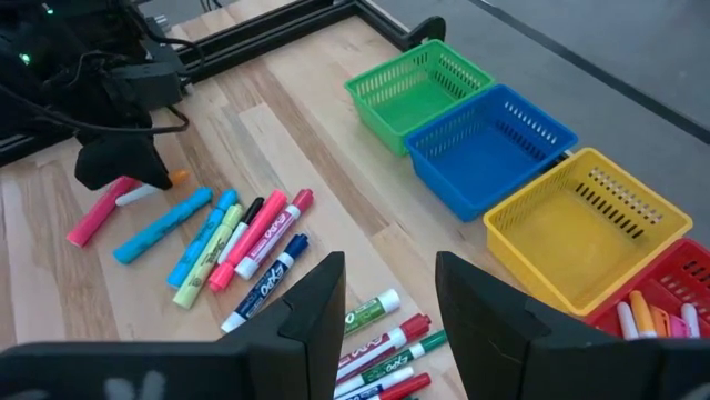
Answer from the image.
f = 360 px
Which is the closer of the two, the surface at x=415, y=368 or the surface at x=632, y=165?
the surface at x=415, y=368
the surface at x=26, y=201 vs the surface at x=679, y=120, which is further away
the surface at x=679, y=120
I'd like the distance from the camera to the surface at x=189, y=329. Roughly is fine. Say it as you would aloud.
thirty-five centimetres
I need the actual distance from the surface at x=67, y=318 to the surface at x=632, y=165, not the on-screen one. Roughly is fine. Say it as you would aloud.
one hundred eighty-one centimetres
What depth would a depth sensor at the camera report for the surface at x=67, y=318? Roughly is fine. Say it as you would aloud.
thirty-seven centimetres
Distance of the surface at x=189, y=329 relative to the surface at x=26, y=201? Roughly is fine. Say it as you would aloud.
thirty centimetres
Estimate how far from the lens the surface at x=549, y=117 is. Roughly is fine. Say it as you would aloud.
thirty-nine centimetres
